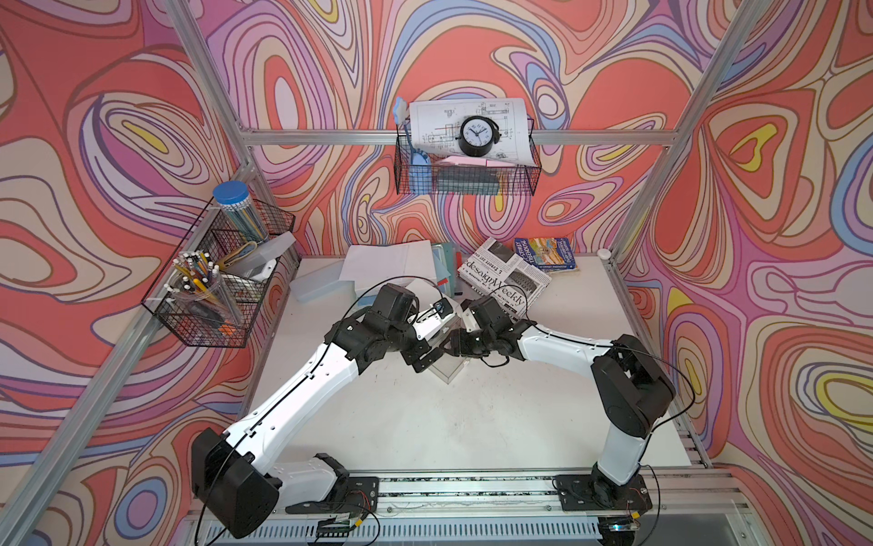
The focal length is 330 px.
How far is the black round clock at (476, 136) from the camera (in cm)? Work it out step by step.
Opposite edges: (460, 127), (493, 144)
Physical size ≈ 9.0 cm
Size in pixels = √((493 − 460)² + (144 − 127)²) = 37 px
Depth = focal length × physical size ÷ size in pixels = 330 × 9.0 ÷ 37 = 80.3 cm
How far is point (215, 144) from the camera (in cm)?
83.7
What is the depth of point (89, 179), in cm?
53.4
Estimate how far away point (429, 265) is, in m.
1.10
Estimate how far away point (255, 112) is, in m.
0.88
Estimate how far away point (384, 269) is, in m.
1.11
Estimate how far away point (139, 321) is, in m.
0.60
